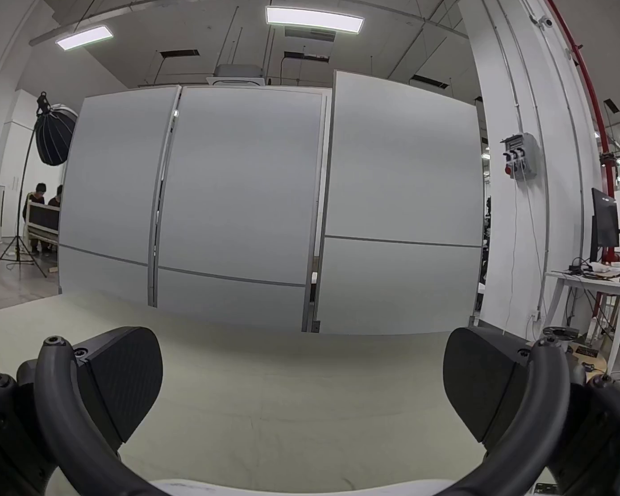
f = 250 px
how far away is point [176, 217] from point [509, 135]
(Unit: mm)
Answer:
Estimated: 2894 mm.
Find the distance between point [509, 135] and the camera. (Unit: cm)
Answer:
About 177.3 cm from the camera.
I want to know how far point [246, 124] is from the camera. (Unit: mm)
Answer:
Somewhere near 1382 mm.
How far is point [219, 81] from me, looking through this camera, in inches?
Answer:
I'd say 140.7 in.
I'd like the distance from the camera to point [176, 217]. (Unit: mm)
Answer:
Around 1395 mm.
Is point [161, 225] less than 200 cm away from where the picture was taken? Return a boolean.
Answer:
true
